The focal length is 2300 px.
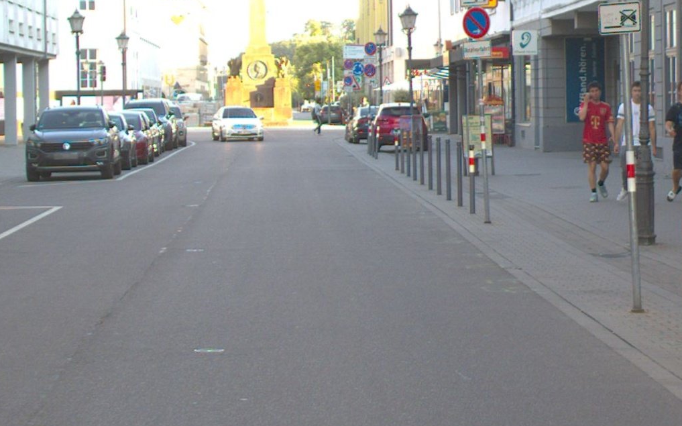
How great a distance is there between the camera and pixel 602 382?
12.8m

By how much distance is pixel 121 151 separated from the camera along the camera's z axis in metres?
48.0

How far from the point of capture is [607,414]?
37.7ft

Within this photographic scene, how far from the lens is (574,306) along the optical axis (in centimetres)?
1753

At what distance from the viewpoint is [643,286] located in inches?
766

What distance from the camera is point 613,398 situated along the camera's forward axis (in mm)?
12071

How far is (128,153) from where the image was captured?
47928 mm

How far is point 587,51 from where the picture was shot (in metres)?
65.7
